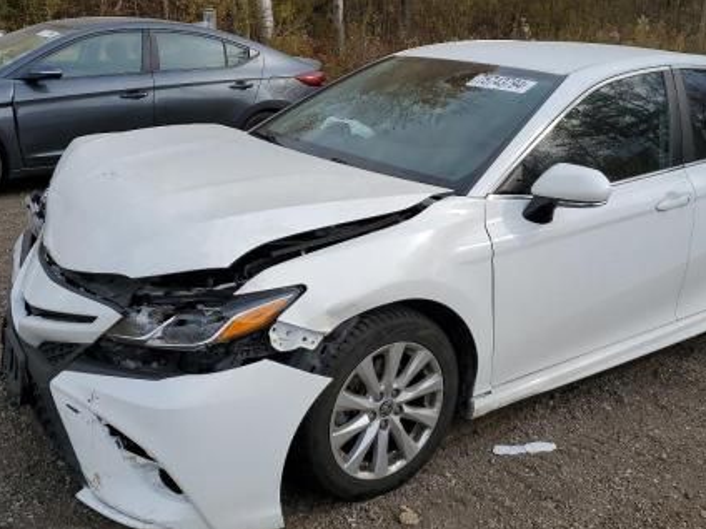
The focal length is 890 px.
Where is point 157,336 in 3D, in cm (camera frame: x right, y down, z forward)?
(-60, 22, 278)

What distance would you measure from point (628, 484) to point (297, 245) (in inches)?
63.5

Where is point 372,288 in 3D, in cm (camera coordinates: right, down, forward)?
(7, 8, 296)

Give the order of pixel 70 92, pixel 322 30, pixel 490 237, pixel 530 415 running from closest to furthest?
pixel 490 237 < pixel 530 415 < pixel 70 92 < pixel 322 30

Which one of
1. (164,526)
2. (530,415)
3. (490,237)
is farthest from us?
(530,415)

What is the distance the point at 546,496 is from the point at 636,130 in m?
1.68

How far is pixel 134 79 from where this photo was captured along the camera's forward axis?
7.71 m

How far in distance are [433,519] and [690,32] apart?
1706cm

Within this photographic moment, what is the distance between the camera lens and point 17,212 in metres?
7.18

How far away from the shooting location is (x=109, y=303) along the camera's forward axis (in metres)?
2.90

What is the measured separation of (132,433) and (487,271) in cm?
137

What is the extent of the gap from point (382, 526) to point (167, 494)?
781 mm

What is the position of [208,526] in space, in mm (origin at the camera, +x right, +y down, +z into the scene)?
(-444, 814, 2795)

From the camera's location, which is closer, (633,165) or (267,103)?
(633,165)

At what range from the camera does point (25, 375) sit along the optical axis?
10.2ft

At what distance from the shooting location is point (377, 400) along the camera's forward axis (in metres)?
3.11

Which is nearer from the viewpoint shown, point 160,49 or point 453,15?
point 160,49

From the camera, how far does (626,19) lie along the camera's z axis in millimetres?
20574

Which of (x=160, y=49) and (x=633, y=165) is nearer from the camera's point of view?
(x=633, y=165)

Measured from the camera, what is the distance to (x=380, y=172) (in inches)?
141

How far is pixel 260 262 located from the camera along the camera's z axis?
2916 millimetres

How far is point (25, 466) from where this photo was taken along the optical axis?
344cm

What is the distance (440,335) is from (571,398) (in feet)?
3.74
